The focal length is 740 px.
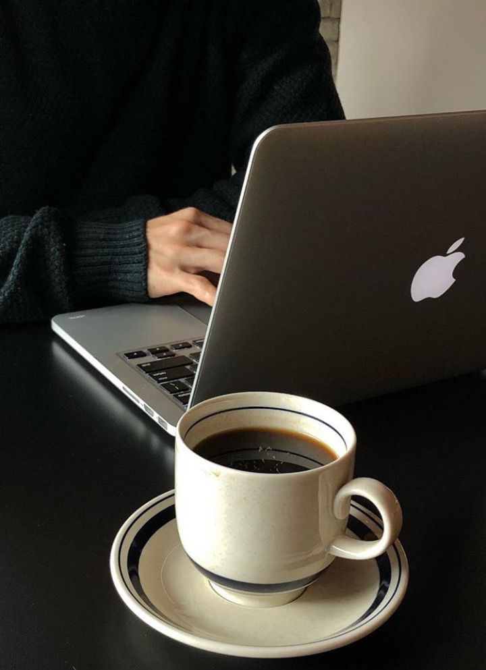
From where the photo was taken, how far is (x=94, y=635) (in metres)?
0.40

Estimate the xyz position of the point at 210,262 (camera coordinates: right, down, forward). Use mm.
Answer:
(-41, -92, 938)

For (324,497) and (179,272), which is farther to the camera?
(179,272)

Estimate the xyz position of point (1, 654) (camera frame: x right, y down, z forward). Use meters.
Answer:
(-0.13, 0.17, 0.38)

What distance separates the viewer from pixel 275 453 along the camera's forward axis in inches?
17.2

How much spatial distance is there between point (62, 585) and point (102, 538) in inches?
1.9

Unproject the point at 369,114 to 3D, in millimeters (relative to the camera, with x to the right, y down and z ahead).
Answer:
(465, -812, 2711)

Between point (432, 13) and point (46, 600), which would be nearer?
point (46, 600)

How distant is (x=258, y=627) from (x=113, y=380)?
35 centimetres

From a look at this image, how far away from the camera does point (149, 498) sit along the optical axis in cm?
53

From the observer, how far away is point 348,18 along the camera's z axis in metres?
2.65

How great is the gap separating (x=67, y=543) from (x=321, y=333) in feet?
0.82

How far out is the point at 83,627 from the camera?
40cm

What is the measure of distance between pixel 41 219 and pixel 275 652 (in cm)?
67

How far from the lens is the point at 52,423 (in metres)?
0.63

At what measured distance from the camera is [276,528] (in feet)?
1.26

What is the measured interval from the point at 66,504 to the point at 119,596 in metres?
0.11

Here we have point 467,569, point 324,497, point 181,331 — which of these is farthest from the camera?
point 181,331

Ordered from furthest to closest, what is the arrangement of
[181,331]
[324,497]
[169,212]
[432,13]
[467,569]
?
[432,13] > [169,212] > [181,331] > [467,569] > [324,497]

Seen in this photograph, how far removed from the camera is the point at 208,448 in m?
0.43

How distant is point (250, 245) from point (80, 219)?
583mm

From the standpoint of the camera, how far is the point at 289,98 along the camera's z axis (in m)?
1.29

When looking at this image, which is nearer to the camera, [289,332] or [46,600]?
[46,600]
